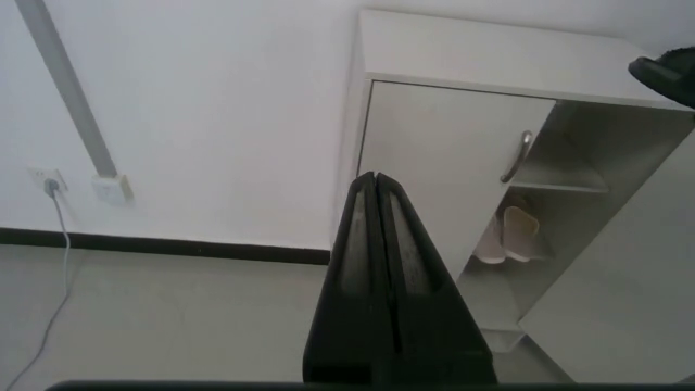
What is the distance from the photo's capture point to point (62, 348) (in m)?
0.911

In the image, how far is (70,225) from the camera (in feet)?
3.410

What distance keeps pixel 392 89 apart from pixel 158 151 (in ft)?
2.160

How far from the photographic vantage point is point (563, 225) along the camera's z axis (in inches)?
31.86

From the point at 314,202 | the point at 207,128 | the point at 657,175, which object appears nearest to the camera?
the point at 657,175

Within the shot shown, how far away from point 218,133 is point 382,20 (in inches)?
17.58

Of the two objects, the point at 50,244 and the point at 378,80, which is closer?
the point at 378,80

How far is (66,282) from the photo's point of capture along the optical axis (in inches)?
40.46

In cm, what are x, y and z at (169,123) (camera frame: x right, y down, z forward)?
(-39.7, -17.1, 80.7)

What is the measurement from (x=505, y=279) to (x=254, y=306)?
0.729 meters

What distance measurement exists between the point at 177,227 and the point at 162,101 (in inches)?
16.24

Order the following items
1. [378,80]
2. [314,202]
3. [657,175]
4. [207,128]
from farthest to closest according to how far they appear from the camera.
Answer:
[314,202] → [207,128] → [657,175] → [378,80]

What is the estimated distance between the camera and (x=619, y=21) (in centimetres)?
66.9

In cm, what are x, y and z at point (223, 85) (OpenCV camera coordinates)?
(-25.6, -23.7, 74.7)

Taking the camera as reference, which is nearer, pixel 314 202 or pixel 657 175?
pixel 657 175

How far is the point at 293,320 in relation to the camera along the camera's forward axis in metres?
1.023

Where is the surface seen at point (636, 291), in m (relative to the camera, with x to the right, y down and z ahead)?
(0.541, 0.173, 0.660)

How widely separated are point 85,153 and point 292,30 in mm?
601

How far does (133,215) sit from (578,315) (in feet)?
3.781

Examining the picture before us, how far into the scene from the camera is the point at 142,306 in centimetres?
100.2

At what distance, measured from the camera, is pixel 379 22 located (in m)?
0.586

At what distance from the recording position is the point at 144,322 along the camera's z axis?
97.2 centimetres

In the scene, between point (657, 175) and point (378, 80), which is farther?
point (657, 175)
